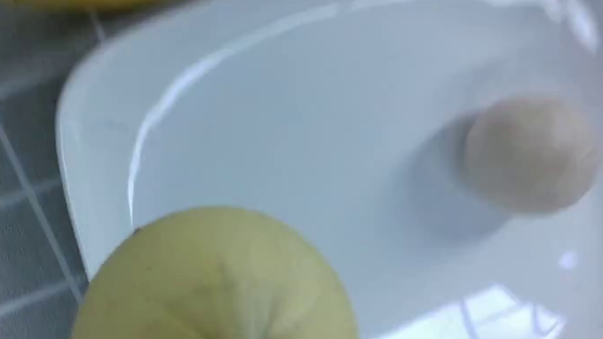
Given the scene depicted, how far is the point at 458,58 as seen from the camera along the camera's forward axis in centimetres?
32.7

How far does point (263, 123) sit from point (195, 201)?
38 mm

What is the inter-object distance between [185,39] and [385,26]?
8.1cm

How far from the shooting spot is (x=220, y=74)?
285 millimetres

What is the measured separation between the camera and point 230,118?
0.288 m

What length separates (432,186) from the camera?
324 mm

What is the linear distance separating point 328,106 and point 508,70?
8.1cm

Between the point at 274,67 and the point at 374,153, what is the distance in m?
0.052

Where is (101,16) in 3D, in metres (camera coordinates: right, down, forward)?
(-0.069, -0.053, 0.273)

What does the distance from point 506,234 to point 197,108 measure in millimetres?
142

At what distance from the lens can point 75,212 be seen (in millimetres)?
260

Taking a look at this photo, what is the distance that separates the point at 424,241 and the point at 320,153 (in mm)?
58

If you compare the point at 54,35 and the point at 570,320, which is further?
the point at 570,320

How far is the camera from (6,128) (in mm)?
266

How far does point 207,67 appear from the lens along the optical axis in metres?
0.282

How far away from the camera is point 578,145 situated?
0.296m

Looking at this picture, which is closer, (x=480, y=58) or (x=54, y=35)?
(x=54, y=35)

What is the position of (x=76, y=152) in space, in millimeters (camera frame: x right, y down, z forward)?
(-74, -6, 259)

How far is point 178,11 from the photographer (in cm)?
27.6

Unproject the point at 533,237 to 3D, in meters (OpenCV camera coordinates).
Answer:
(0.095, 0.028, 0.345)

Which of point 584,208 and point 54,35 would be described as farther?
point 584,208
